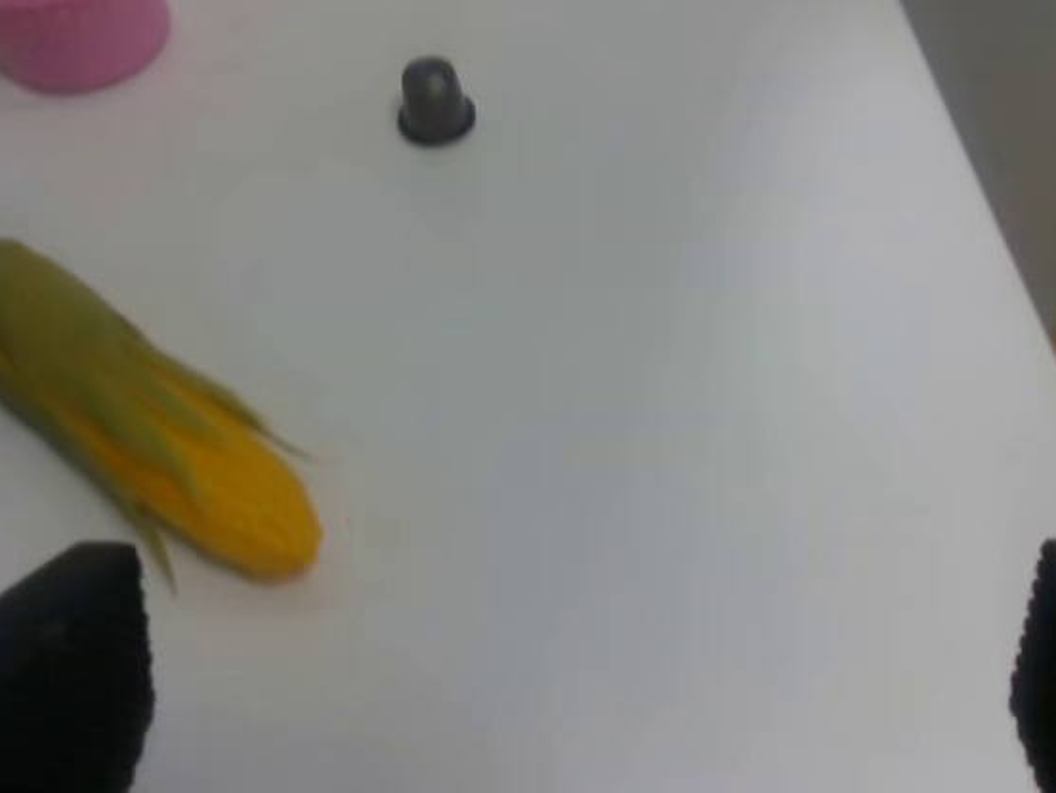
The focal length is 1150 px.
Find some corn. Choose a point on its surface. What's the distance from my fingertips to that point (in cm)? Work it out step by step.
Where the fingertips would meet: at (604, 636), depth ≈ 12.0 cm
Corn: at (178, 450), depth ≈ 40.8 cm
Ahead = object depth - fingertip depth = 40.8 - 12.0 = 28.8 cm
Right of the fingertips ≈ -13.9 cm
Down from the fingertips ≈ 0.8 cm
Distance = √(ahead² + right² + down²) = √(28.8² + (-13.9)² + 0.8²) = 32.0 cm
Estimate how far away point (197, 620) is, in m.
0.401
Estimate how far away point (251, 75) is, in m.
0.562
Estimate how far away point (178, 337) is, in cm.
47.2
